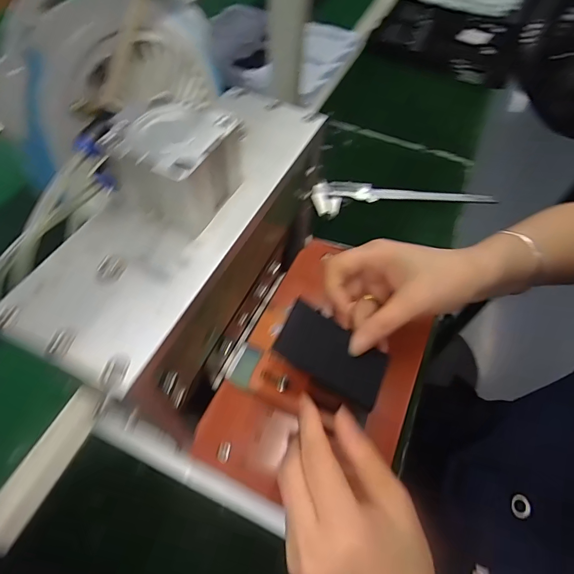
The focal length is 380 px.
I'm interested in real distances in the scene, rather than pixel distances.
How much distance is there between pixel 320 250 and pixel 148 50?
0.269 meters

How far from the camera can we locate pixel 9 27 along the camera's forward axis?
1.051ft

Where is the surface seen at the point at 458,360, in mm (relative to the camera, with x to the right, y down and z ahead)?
(298, 127, 656)

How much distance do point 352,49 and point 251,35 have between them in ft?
0.741

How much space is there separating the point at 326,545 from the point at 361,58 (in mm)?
926

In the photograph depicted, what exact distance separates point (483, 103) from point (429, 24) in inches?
10.78

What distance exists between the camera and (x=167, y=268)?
195 millimetres

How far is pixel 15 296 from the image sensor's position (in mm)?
181

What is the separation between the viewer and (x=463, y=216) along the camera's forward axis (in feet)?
1.922

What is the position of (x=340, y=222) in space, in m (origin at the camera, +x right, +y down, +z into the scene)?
(0.081, -0.098, 0.571)

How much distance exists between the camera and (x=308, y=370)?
10.89 inches

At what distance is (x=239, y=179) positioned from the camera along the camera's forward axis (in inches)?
8.99

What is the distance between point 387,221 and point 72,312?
49.1cm

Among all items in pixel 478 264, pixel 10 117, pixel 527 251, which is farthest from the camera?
pixel 10 117

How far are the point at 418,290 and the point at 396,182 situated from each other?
1.577 ft

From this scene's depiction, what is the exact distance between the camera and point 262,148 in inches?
9.97

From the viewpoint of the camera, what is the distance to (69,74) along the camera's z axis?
351 millimetres

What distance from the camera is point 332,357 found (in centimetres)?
27.9

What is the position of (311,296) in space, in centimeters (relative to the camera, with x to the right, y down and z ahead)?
(2.2, 0.9, 35.1)

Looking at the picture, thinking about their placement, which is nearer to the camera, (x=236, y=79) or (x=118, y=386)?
(x=118, y=386)

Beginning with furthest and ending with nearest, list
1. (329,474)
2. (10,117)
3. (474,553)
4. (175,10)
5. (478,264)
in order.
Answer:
(175,10)
(10,117)
(478,264)
(474,553)
(329,474)

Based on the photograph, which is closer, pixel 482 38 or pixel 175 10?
pixel 175 10

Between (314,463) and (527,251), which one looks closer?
(314,463)
